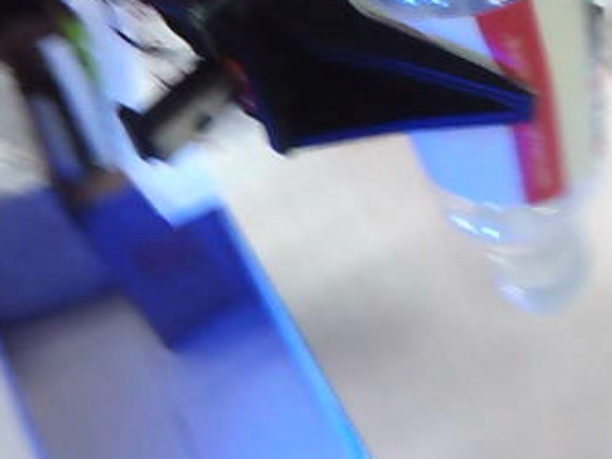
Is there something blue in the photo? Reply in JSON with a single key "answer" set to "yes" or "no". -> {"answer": "yes"}
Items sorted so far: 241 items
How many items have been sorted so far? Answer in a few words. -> 241 items
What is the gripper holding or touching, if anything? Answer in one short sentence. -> It seems to be holding or touching a clear plastic bottle with a red and white label.
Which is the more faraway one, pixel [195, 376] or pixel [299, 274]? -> pixel [195, 376]
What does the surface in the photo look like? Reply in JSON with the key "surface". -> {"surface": "a pale, whitish-beige surface, blurred"}
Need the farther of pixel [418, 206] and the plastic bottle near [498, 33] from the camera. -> pixel [418, 206]
